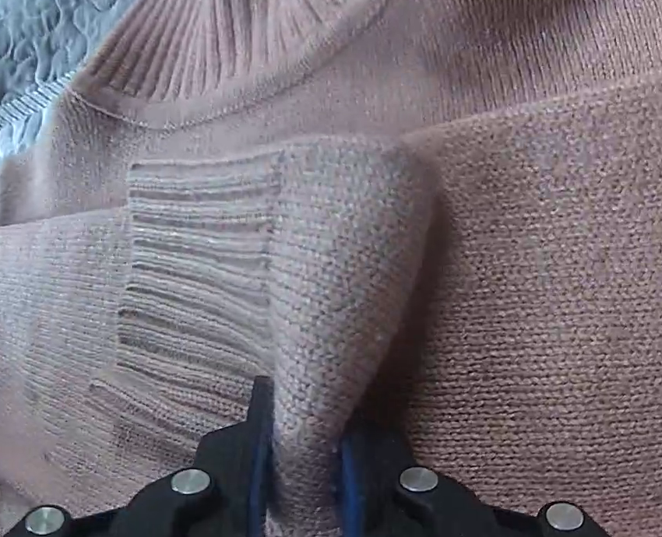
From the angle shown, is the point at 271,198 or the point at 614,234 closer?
the point at 614,234

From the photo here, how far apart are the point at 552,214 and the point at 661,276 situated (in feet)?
0.10

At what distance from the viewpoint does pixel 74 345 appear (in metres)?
0.16

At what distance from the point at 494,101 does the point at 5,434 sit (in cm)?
23.7

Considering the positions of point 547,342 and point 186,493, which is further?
point 547,342

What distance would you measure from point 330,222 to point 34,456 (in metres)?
0.16

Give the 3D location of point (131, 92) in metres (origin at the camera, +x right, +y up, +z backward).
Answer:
(-0.085, 0.076, -0.183)

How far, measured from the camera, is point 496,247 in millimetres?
109

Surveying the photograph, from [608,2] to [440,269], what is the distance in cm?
9.0

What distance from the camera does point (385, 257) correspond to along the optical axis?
3.91 inches

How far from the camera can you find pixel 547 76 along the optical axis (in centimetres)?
10.8

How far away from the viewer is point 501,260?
108 millimetres

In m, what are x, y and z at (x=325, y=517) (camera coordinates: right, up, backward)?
(0.000, -0.056, -0.097)

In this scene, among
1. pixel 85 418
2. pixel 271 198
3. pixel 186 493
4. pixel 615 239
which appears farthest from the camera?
pixel 85 418

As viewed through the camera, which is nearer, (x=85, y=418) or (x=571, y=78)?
(x=571, y=78)

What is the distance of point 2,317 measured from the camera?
0.19 m

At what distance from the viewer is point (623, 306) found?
0.302 ft

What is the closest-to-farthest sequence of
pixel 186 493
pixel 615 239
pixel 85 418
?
1. pixel 186 493
2. pixel 615 239
3. pixel 85 418

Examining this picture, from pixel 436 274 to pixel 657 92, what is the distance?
7.4 centimetres

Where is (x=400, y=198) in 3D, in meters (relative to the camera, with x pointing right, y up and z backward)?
(0.015, 0.015, -0.100)

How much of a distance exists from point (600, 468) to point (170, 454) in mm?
119

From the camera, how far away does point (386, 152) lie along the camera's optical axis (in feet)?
0.34

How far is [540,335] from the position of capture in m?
0.10
